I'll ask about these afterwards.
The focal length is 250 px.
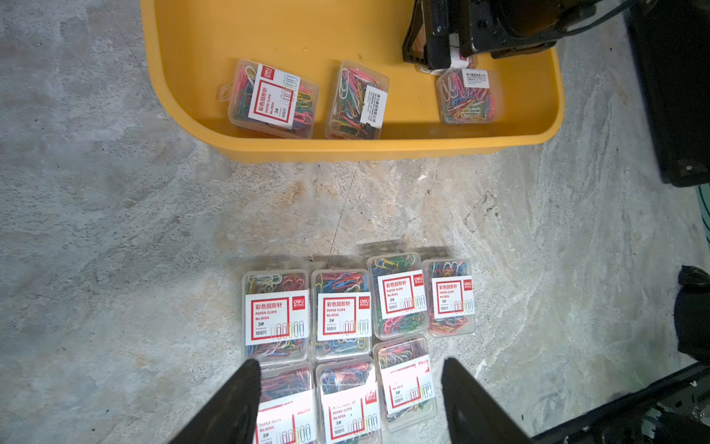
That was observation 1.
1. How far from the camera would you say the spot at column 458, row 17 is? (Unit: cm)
19.8
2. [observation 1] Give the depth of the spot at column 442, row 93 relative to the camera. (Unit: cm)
27.9
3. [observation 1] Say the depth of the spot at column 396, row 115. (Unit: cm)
27.2
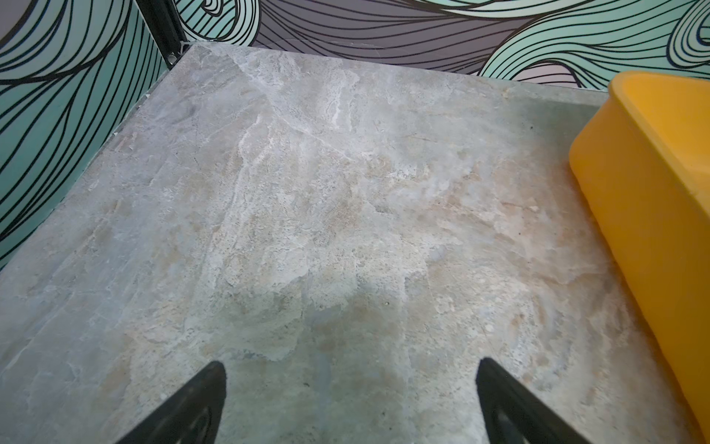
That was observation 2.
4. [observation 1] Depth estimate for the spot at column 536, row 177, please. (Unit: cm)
32.1
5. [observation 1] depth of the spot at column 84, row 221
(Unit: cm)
18.7
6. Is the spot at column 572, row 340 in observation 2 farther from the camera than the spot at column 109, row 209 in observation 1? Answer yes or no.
No.
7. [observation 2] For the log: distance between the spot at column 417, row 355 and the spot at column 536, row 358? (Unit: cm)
7.6
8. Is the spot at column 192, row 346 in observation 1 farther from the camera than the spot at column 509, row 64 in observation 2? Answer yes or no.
No.
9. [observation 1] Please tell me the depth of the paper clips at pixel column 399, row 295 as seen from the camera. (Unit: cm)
22.5
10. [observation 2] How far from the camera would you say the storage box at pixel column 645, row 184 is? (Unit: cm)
17.0
